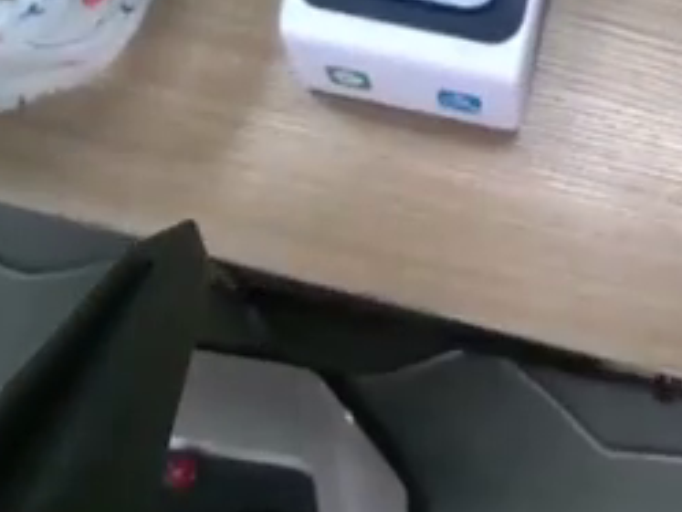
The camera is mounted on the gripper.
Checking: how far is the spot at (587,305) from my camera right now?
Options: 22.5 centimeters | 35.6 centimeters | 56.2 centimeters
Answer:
35.6 centimeters
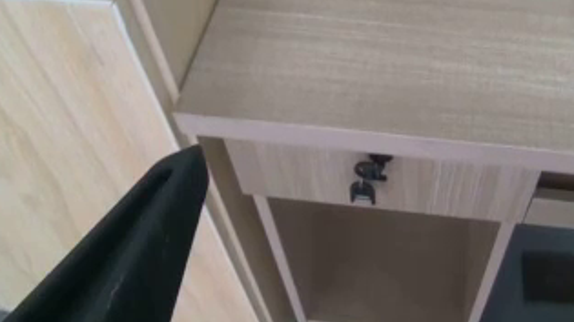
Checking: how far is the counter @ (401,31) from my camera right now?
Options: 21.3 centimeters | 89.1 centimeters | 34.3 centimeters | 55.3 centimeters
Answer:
55.3 centimeters
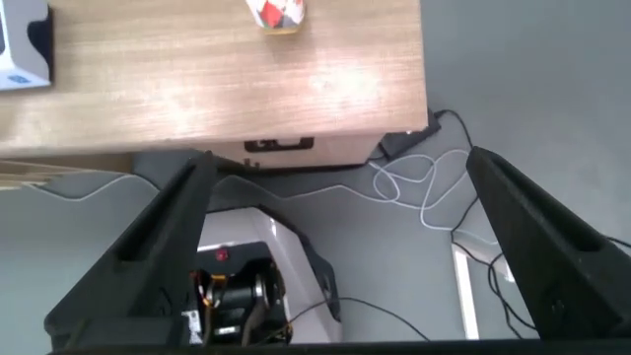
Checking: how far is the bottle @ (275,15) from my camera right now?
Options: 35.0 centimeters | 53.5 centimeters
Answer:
35.0 centimeters
